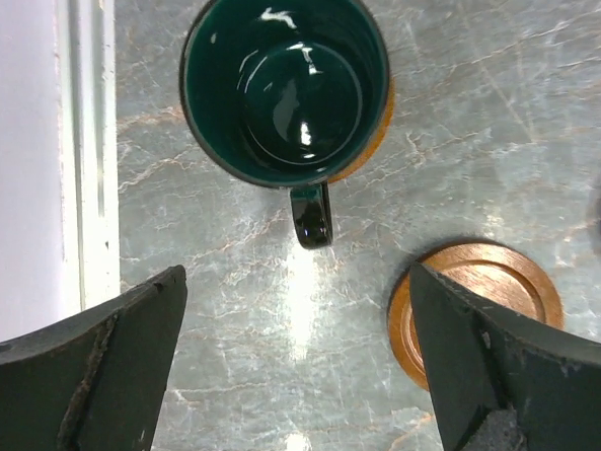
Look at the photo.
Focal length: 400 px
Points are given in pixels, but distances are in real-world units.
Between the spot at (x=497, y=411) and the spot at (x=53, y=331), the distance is 9.7 centimeters.
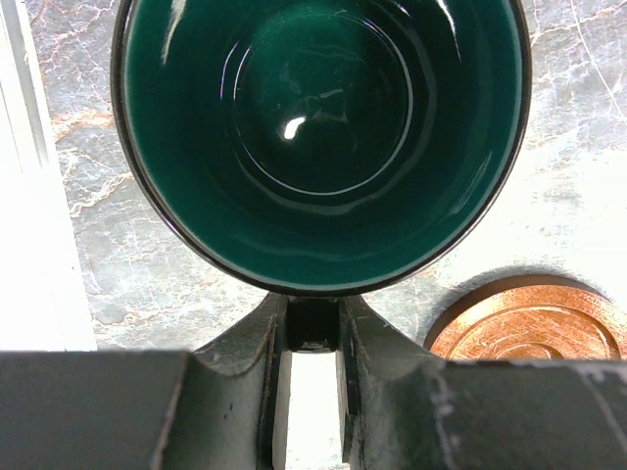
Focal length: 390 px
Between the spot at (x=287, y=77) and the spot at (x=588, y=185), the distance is 14.3 centimeters.
